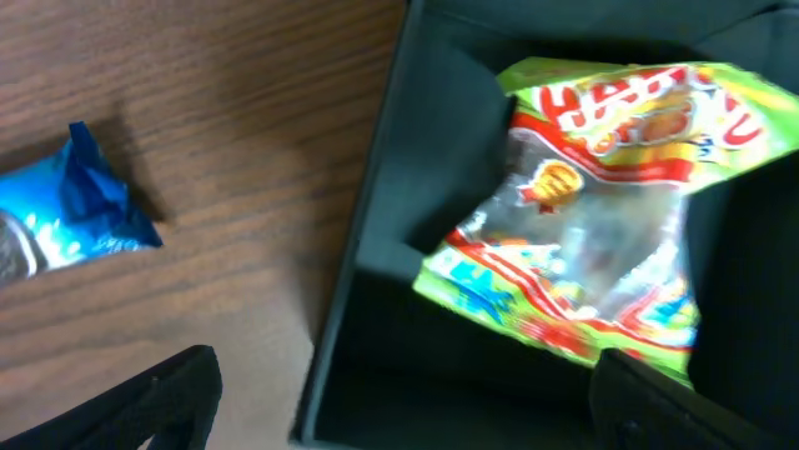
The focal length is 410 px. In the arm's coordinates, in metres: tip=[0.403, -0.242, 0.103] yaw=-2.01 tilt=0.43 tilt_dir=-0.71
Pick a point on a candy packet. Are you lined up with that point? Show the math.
Candy packet: at (558, 268)
Spot straight below the gripper: (373, 283)
Offset right in the picture ≈ 0.083 m
Offset up in the picture ≈ 0.011 m
Picture right, in the arm's axes = (cos(yaw), sin(yaw)) = (cos(-2.01), sin(-2.01)) = (-0.425, -0.905)
Picture up, in the arm's axes = (-sin(yaw), cos(yaw)) = (0.905, -0.425)
Move = offset right × picture right + offset up × picture up = 0.083 × (-0.425, -0.905) + 0.011 × (0.905, -0.425) = (-0.025, -0.080) m
New position = tip + move = (0.403, -0.242) + (-0.025, -0.080) = (0.378, -0.322) m
Length of the move = √((-0.025)² + (-0.080)²) = 0.084 m
Lined up (within 0.02 m)? 0.084 ≥ 0.02, so no
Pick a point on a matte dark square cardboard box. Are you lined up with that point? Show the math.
Matte dark square cardboard box: at (426, 383)
Spot straight below the gripper: (373, 283)
Offset right in the picture ≈ 0.027 m
Offset up in the picture ≈ -0.050 m
Picture right, in the arm's axes = (cos(yaw), sin(yaw)) = (cos(-2.01), sin(-2.01)) = (-0.425, -0.905)
Picture up, in the arm's axes = (-sin(yaw), cos(yaw)) = (0.905, -0.425)
Move = offset right × picture right + offset up × picture up = 0.027 × (-0.425, -0.905) + (-0.050) × (0.905, -0.425) = (-0.057, -0.003) m
New position = tip + move = (0.403, -0.242) + (-0.057, -0.003) = (0.346, -0.245) m
Length of the move = √((-0.057)² + (-0.003)²) = 0.057 m
Lined up (within 0.02 m)? 0.057 ≥ 0.02, so no
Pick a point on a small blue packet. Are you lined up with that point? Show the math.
Small blue packet: at (73, 220)
Spot straight below the gripper: (373, 283)
Offset right in the picture ≈ -0.118 m
Offset up in the picture ≈ 0.033 m
Picture right, in the arm's axes = (cos(yaw), sin(yaw)) = (cos(-2.01), sin(-2.01)) = (-0.425, -0.905)
Picture up, in the arm's axes = (-sin(yaw), cos(yaw)) = (0.905, -0.425)
Move = offset right × picture right + offset up × picture up = -0.118 × (-0.425, -0.905) + 0.033 × (0.905, -0.425) = (0.080, 0.093) m
New position = tip + move = (0.403, -0.242) + (0.080, 0.093) = (0.483, -0.149) m
Length of the move = √(0.080² + 0.093²) = 0.123 m
Lined up (within 0.02 m)? 0.123 ≥ 0.02, so no
